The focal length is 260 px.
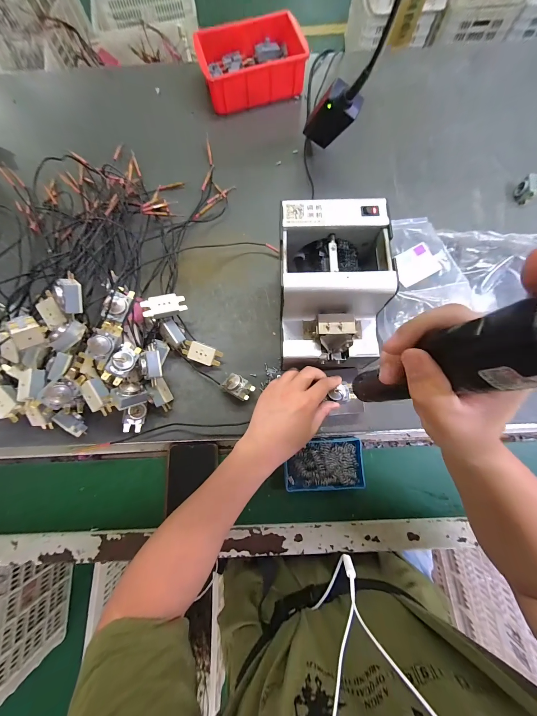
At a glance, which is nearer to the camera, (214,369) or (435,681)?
(435,681)

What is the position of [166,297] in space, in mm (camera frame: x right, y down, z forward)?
(-149, -88, 372)

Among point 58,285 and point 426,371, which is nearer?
point 426,371

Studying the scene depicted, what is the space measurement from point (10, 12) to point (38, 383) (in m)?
2.09

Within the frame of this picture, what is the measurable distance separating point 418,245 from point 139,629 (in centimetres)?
55.3

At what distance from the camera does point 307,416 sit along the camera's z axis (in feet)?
1.01

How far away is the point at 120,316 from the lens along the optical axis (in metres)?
0.35

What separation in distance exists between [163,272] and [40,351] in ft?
0.66

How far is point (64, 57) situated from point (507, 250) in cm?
228.1

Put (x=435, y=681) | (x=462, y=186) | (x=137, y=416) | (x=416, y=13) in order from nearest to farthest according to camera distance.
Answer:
(x=435, y=681) < (x=137, y=416) < (x=462, y=186) < (x=416, y=13)

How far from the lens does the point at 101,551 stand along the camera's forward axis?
37.4 cm

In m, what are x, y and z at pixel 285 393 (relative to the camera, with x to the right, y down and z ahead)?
(0.021, 0.044, 0.318)

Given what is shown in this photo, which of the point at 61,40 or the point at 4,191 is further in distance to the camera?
the point at 61,40

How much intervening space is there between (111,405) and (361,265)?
386 mm

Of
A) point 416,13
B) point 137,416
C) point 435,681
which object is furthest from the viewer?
point 416,13

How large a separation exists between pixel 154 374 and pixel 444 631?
438mm

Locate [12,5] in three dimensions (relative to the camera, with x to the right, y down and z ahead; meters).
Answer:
(-1.178, -1.620, 1.175)

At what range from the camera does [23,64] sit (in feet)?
4.33

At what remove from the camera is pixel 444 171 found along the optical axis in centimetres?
47.9

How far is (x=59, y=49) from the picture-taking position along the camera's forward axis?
4.416ft

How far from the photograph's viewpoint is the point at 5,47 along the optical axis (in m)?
1.27

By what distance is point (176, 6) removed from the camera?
140.9 cm

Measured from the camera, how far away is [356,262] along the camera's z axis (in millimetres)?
359
